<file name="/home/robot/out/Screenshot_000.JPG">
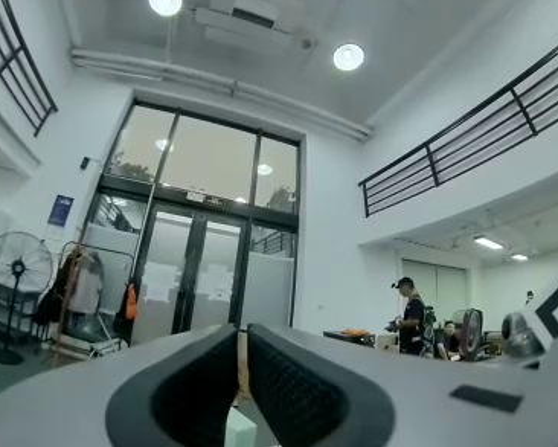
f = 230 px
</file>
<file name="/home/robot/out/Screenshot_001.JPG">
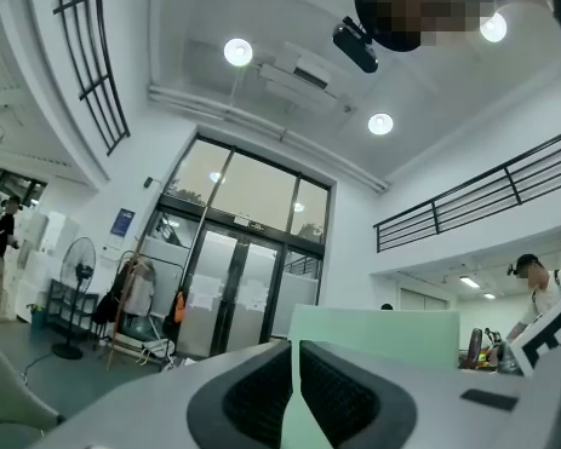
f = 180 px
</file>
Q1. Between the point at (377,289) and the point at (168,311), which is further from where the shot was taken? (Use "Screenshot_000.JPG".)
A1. the point at (377,289)

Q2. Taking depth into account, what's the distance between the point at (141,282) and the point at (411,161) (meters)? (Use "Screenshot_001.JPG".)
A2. approximately 5.65 metres

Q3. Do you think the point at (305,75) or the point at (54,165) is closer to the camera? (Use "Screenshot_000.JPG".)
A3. the point at (54,165)

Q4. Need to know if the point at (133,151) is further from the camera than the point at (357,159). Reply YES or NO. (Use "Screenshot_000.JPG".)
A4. NO

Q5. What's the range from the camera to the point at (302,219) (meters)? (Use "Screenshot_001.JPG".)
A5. approximately 3.87 metres

